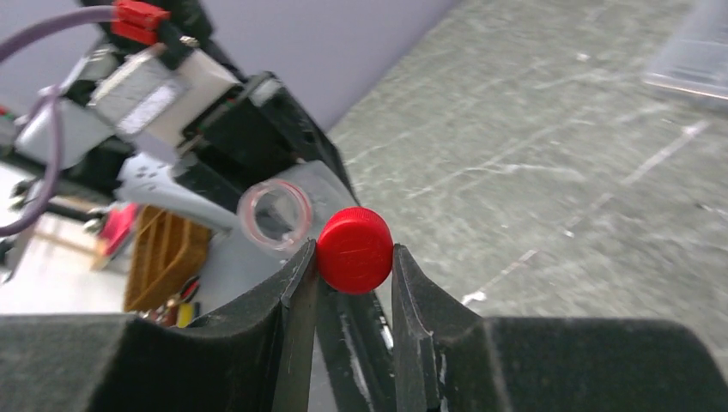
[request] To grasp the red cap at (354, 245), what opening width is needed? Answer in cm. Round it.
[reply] 3cm
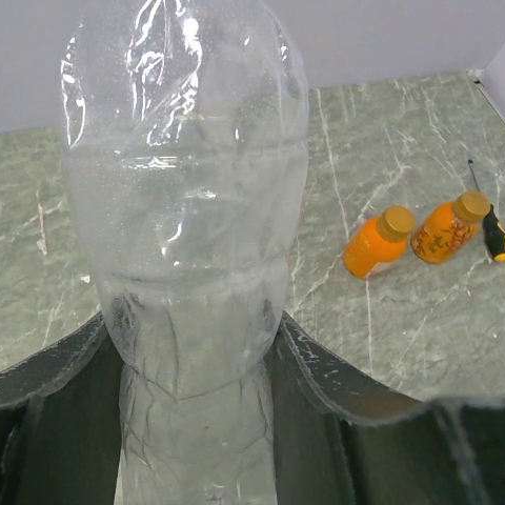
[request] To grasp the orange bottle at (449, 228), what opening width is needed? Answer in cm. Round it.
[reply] 6cm
